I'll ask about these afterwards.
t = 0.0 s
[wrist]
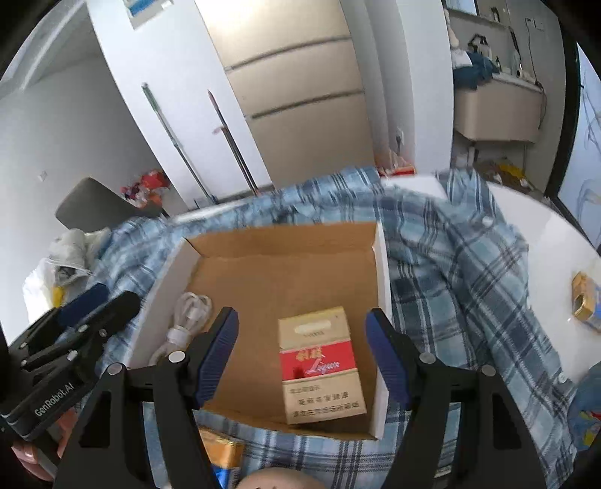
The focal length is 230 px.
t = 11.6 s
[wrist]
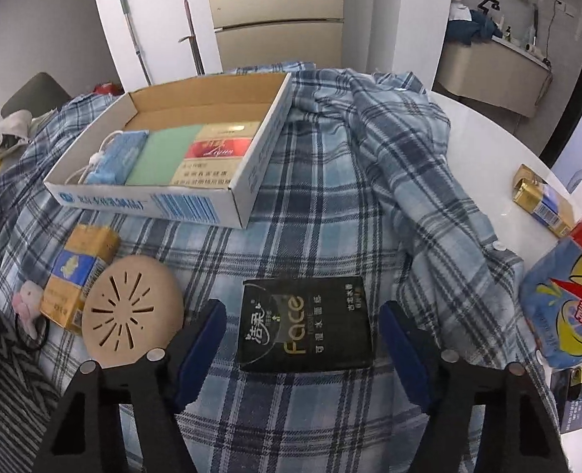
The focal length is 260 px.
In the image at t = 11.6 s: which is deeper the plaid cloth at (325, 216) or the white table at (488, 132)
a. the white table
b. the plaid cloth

a

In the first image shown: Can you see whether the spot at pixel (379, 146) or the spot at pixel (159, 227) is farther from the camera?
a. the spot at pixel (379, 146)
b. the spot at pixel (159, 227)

a

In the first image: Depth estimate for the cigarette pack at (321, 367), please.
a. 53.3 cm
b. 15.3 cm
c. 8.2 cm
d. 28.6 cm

b

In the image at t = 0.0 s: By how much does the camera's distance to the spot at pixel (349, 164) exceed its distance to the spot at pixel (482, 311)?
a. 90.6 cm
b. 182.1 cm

a

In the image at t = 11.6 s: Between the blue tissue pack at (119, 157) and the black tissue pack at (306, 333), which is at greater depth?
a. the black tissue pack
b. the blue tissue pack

b

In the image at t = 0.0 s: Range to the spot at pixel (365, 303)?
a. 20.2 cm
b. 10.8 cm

a

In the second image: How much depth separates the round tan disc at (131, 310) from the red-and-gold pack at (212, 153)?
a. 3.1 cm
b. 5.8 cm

b

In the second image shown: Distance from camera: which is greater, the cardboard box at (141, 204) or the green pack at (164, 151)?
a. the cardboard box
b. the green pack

b

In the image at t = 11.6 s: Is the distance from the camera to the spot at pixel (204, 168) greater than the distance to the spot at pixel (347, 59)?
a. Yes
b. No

b

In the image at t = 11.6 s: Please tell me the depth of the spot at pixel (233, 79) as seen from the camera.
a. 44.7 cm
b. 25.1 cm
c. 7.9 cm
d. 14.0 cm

b

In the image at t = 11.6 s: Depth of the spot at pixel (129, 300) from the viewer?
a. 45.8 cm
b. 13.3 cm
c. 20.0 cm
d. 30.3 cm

b

